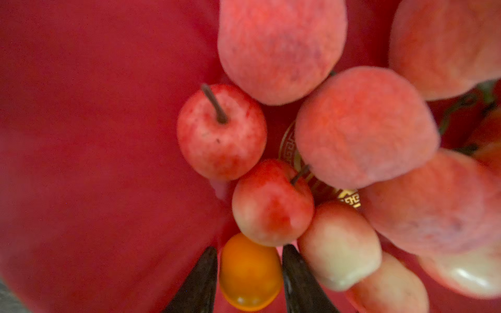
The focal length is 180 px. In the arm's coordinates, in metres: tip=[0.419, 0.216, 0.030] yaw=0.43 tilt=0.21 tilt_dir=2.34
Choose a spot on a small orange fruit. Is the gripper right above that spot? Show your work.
Small orange fruit: pixel (249, 273)
Spot straight below the gripper: (250, 255)
Error right in the image ≈ 0.001 m
Error up in the image ≈ 0.005 m, after correcting for the viewing angle (in raw pixels, the point is below the landing spot)
Image right, in the arm's axes = (cos(yaw), sin(yaw)) = (cos(0.43), sin(0.43)) = (0.909, 0.417)
Image up, in the arm's axes = (-sin(yaw), cos(yaw)) = (-0.417, 0.909)
Move = error right · image right + error up · image up = 0.001 · (0.909, 0.417) + 0.005 · (-0.417, 0.909) = (-0.001, 0.005) m
New position = tip + move = (0.419, 0.216) + (-0.001, 0.005) = (0.418, 0.221) m
Distance to move = √((-0.001)² + 0.005²) = 0.005 m
Lined up (within 0.02 m)? 0.005 < 0.02, so yes
